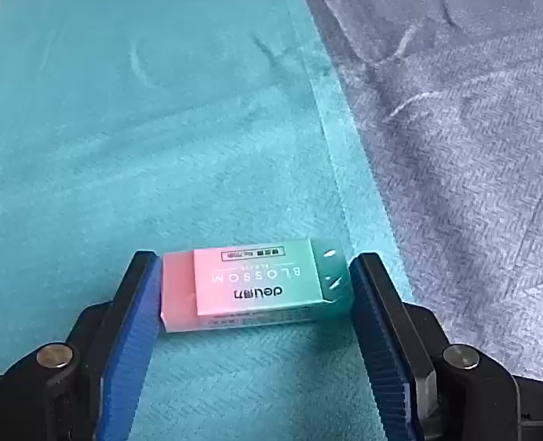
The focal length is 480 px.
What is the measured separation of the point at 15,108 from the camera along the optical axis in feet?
0.71

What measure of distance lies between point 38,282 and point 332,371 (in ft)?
0.33

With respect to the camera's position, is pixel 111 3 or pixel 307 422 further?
pixel 111 3

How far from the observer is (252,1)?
234mm

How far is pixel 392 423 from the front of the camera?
8.3cm

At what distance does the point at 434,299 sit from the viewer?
12.3cm

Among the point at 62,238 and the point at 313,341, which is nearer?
the point at 313,341

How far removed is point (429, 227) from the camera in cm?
13.6

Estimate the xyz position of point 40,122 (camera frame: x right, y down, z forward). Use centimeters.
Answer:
(-10.8, -4.3, 20.5)

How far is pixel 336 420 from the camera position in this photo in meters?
0.11

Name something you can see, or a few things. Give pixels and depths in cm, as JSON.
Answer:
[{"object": "eraser", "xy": [255, 284], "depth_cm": 12.0}]

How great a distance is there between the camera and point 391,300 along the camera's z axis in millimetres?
100

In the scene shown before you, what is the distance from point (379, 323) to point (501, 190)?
0.232 ft

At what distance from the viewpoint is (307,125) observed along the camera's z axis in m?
0.17

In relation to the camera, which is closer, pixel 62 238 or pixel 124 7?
pixel 62 238

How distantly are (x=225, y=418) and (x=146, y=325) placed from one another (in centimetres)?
3.2

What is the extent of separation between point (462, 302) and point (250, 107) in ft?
0.35

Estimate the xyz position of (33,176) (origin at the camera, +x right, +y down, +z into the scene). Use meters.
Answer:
(-0.098, -0.016, 0.182)
